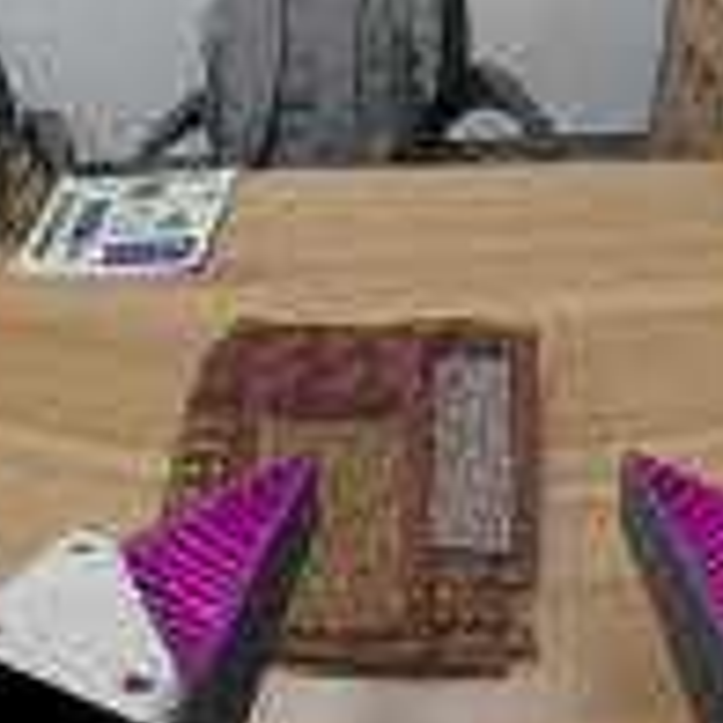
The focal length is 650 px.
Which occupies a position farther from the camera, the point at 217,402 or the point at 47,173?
the point at 47,173

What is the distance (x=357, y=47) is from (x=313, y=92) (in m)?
0.091

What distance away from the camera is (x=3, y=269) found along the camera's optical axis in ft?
1.705

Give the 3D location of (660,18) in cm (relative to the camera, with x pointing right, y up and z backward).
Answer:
(76.9, 87.8, -137.9)

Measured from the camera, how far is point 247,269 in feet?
1.610

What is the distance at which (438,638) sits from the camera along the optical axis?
278 mm

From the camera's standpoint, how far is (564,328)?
0.421m

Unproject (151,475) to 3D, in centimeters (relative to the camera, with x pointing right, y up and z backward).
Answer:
(-13.0, -7.5, -38.1)

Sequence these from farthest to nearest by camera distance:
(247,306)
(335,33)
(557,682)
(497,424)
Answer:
1. (335,33)
2. (247,306)
3. (497,424)
4. (557,682)

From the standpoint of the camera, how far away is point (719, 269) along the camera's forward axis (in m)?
0.436

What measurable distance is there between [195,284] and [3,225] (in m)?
0.208

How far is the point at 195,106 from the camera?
0.946m

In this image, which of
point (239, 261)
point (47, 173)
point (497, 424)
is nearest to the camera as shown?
point (497, 424)

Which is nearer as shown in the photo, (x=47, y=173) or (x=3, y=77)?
(x=3, y=77)

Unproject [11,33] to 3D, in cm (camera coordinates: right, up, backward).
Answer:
(-107.3, 85.7, -149.3)

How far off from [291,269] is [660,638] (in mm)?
357

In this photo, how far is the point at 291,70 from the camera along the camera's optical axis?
2.824 feet

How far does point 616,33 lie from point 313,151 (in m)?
1.044

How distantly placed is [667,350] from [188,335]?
332 mm

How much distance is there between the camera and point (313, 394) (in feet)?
1.158

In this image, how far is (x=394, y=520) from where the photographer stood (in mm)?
311

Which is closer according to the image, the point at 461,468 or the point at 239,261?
the point at 461,468

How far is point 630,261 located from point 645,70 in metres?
1.374
